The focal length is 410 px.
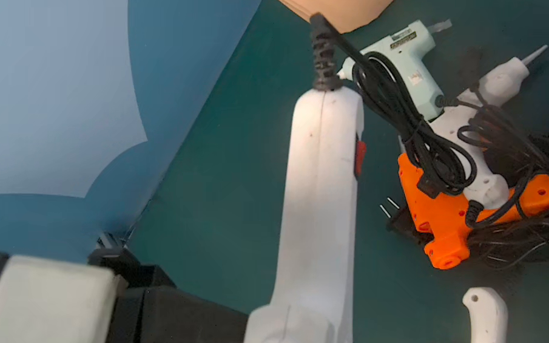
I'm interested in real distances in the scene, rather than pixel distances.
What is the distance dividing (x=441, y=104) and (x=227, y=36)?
0.410 metres

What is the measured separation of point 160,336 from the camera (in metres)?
0.133

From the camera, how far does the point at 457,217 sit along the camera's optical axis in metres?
0.326

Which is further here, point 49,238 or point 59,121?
point 49,238

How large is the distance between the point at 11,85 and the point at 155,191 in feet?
0.782

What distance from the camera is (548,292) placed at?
295 mm

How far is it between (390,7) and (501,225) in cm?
27.6

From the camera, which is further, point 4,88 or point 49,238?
point 49,238

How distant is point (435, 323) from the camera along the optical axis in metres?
0.335

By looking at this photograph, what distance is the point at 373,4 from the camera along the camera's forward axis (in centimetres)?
45.4

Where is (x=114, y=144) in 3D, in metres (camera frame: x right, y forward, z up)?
(-0.252, 0.649, 0.043)

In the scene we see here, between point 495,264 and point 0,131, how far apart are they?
0.604m

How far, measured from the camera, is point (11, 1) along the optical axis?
19.94 inches

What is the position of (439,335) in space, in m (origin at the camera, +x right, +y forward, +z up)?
(0.133, 0.331, -0.122)

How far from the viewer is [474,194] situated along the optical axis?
1.003ft

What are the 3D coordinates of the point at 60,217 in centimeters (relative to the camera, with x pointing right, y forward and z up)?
(-33.6, 65.0, -6.5)

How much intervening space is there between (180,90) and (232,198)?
0.225 meters

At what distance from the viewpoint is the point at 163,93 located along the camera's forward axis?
0.656 m

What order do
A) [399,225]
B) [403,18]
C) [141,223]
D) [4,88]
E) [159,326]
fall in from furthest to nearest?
[141,223] > [4,88] > [403,18] > [399,225] > [159,326]

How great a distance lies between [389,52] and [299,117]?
1.021 ft

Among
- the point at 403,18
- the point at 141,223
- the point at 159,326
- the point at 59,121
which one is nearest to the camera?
the point at 159,326

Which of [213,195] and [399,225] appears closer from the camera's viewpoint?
[399,225]

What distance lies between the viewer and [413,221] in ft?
1.187
